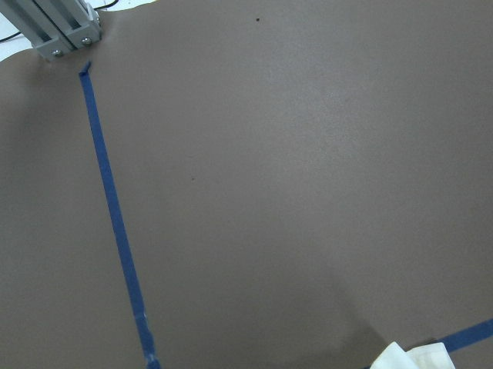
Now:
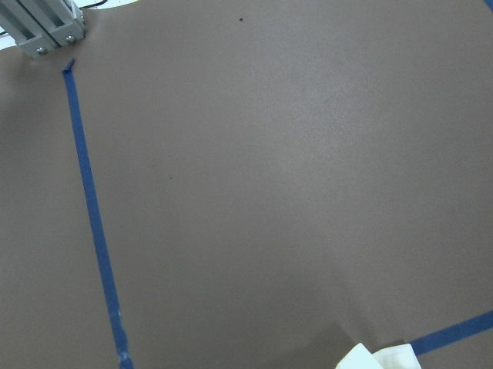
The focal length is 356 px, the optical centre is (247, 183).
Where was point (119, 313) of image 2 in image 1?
[144, 314]
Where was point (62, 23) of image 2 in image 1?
[79, 25]
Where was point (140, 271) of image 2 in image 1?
[165, 273]
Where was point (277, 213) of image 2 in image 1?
[301, 213]
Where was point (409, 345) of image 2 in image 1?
[441, 344]
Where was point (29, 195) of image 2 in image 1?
[49, 198]
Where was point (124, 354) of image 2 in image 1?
[151, 355]
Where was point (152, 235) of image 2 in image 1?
[175, 236]
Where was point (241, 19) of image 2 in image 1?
[258, 19]
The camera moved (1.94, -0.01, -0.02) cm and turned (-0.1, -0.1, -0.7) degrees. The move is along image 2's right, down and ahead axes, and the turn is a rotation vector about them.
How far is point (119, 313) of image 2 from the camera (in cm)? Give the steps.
Match in image 1: (144, 314)
Lens distortion: small
Corrected for the turn = (144, 314) rotated by (0.1, 0.1, 0.7) degrees = (143, 312)
Shift in x = 143 - 119 = 24 px
Pixels from centre = 143 - 247 = -104 px
Depth = (focal length * move right - pixels from centre * move ahead) / shift = (356 * 1.94 - (-104) * (-0.02)) / 24 = (690.64 - 2.08) / 24 = 688.56 / 24 = 28.7 cm
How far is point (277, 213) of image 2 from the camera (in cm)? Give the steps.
Match in image 1: (301, 213)
Lens distortion: small
Corrected for the turn = (301, 213) rotated by (0.1, 0.1, 0.7) degrees = (301, 213)
Shift in x = 301 - 277 = 24 px
Pixels from centre = 301 - 247 = 54 px
Depth = (focal length * move right - pixels from centre * move ahead) / shift = (356 * 1.94 - 54 * (-0.02)) / 24 = (690.64 - (-1.08)) / 24 = 691.72 / 24 = 28.8 cm
